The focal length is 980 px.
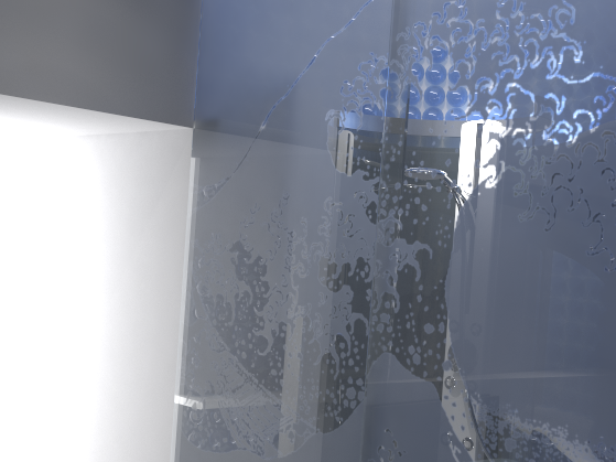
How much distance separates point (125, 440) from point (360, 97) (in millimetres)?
1886

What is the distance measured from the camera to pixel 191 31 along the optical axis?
398cm

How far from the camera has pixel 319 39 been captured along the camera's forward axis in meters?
3.51

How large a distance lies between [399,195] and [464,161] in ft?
0.86

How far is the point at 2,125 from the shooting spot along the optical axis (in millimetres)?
4340

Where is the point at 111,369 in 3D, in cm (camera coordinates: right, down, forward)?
(-88, 62, 431)

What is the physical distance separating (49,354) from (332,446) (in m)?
1.90

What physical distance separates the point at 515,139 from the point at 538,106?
11 centimetres

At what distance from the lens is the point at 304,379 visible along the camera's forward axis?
3456 mm

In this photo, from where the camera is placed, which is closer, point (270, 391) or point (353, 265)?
point (353, 265)

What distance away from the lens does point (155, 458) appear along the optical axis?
160 inches

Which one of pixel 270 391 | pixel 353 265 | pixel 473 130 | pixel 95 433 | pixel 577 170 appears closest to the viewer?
pixel 577 170

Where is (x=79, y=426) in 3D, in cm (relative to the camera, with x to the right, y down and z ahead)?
(-106, 91, 446)

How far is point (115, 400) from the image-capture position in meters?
4.28

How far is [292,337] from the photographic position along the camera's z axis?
138 inches

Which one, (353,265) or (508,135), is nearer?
(508,135)

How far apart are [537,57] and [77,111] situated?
1.75m

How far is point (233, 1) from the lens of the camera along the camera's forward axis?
12.6ft

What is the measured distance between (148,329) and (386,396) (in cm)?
136

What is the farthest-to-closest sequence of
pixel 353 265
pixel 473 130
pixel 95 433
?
pixel 95 433, pixel 353 265, pixel 473 130

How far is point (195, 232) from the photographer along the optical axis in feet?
12.9

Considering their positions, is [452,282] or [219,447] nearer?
[452,282]

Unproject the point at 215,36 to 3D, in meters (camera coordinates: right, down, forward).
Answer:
(-0.37, -0.77, 3.91)
